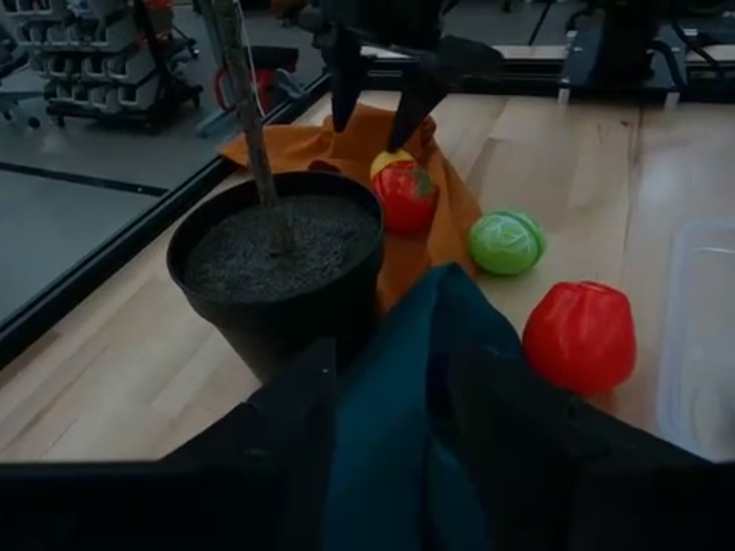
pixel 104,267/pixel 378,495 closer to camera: pixel 378,495
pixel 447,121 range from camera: 576 mm
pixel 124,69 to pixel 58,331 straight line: 3160 mm
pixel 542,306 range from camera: 279 mm
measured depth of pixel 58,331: 377 mm
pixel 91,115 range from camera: 3228 mm
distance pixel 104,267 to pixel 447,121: 394 mm
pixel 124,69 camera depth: 2973 mm
